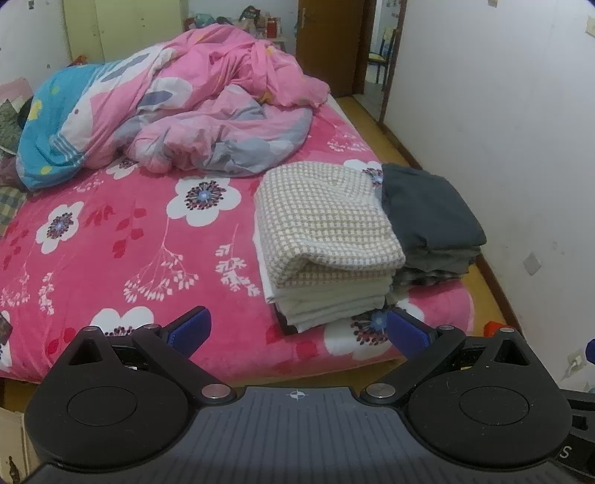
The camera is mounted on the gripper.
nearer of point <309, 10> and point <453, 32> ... point <453, 32>
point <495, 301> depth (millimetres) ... 1153
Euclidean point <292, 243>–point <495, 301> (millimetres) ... 1313
